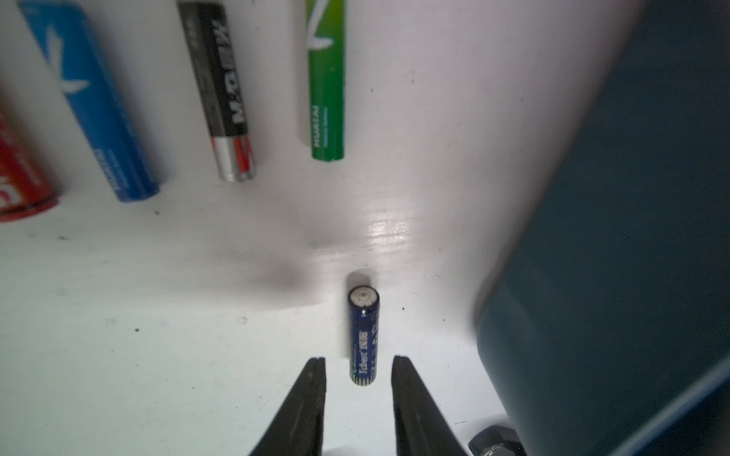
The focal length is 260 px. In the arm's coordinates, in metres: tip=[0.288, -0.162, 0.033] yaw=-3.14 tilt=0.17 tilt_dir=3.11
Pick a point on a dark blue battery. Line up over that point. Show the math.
Dark blue battery: at (363, 335)
Going straight down, the gripper lands at: (356, 337)
Offset right in the picture ≈ 0.003 m
Offset up in the picture ≈ 0.000 m
Picture right, in the arm's axes = (cos(yaw), sin(yaw)) = (cos(-3.14), sin(-3.14)) = (-1.000, -0.002)
Picture up, in the arm's axes = (-sin(yaw), cos(yaw)) = (0.002, -1.000)
Move = offset right × picture right + offset up × picture up = 0.003 × (-1.000, -0.002) + 0.000 × (0.002, -1.000) = (-0.003, 0.000) m
Goal = tip + move = (0.288, -0.162) + (-0.003, 0.000) = (0.285, -0.162) m
Distance to move = √((-0.003)² + 0.000²) = 0.003 m
Already lined up (within 0.02 m)? 0.003 < 0.02, so yes
